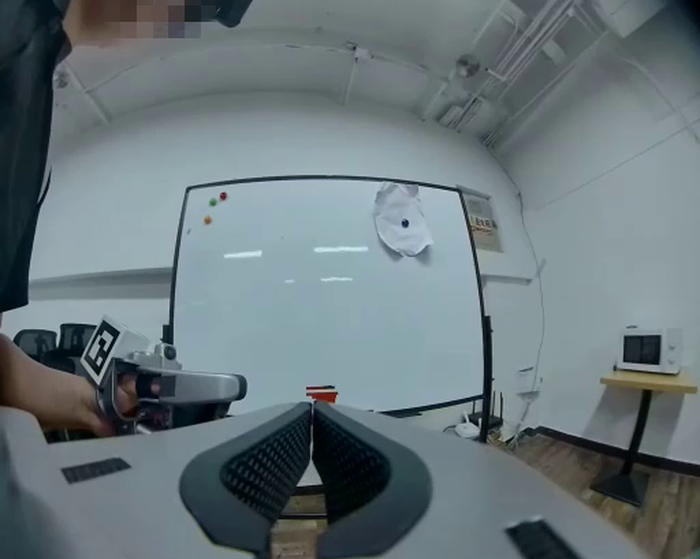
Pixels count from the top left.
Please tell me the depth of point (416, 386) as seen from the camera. Measured from the camera, point (416, 386) is 0.66m away.
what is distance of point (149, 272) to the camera Measured from the camera, point (149, 272) is 0.87m away.
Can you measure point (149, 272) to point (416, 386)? Straight-line distance, point (149, 272) to point (416, 386): 1.48m.
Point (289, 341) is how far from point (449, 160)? distance from point (449, 160) to point (289, 341) is roughly 1.95m
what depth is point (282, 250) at From where the picture was taken, point (282, 250) is about 0.68m away.
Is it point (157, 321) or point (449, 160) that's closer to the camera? Between point (449, 160) and point (157, 321), the nearer to the camera turns out to be point (157, 321).
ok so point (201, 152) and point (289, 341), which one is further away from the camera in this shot Of point (201, 152) and point (289, 341), the camera is farther from point (201, 152).
